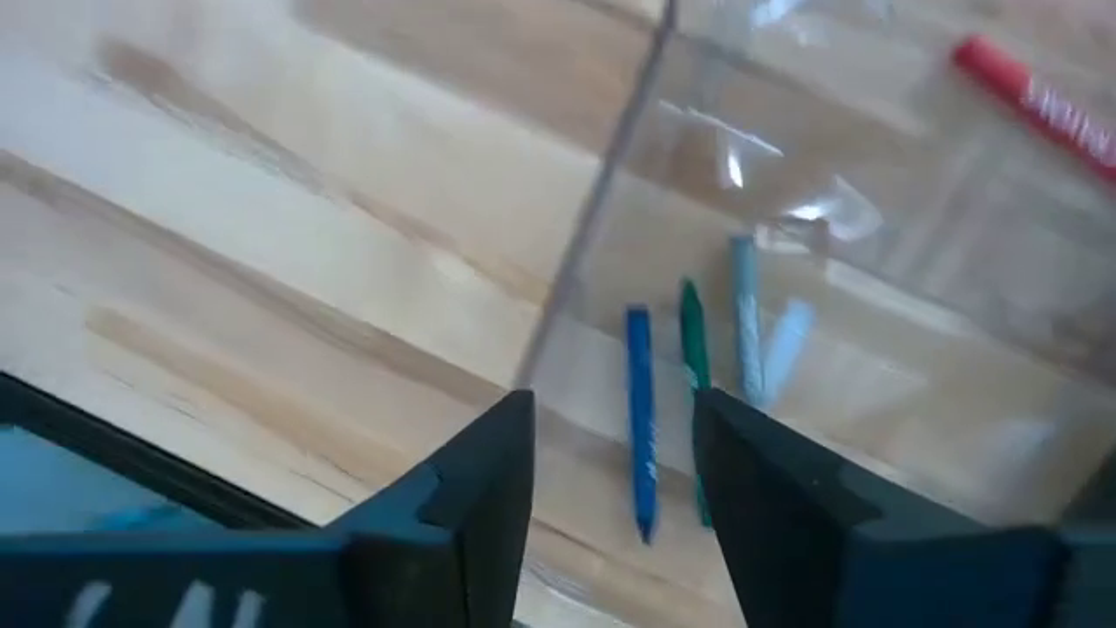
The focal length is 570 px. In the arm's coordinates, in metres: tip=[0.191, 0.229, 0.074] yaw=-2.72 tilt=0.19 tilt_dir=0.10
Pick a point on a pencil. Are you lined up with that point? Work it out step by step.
Pencil: pixel (640, 389)
Going straight down, the gripper lands at: (647, 295)
Offset right in the image ≈ -0.001 m
Offset up in the image ≈ -0.034 m
Image right, in the arm's axes = (cos(yaw), sin(yaw)) = (cos(-2.72), sin(-2.72)) = (-0.912, -0.409)
Image up, in the arm's axes = (-sin(yaw), cos(yaw)) = (0.409, -0.912)
Move = offset right · image right + offset up · image up = -0.001 · (-0.912, -0.409) + (-0.034) · (0.409, -0.912) = (-0.013, 0.031) m
Goal = tip + move = (0.191, 0.229) + (-0.013, 0.031) = (0.178, 0.260) m
Distance to move = √((-0.013)² + 0.031²) = 0.034 m
Lined up (within 0.02 m)? 0.034 ≥ 0.02, so no
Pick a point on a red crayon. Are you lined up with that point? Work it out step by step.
Red crayon: pixel (1052, 112)
Going straight down, the gripper lands at: (647, 295)
Offset right in the image ≈ 0.113 m
Offset up in the image ≈ 0.060 m
Image right, in the arm's axes = (cos(yaw), sin(yaw)) = (cos(-2.72), sin(-2.72)) = (-0.912, -0.409)
Image up, in the arm's axes = (-sin(yaw), cos(yaw)) = (0.409, -0.912)
Move = offset right · image right + offset up · image up = 0.113 · (-0.912, -0.409) + 0.060 · (0.409, -0.912) = (-0.079, -0.101) m
Goal = tip + move = (0.191, 0.229) + (-0.079, -0.101) = (0.112, 0.128) m
Distance to move = √((-0.079)² + (-0.101)²) = 0.128 m
Lined up (within 0.02 m)? 0.128 ≥ 0.02, so no
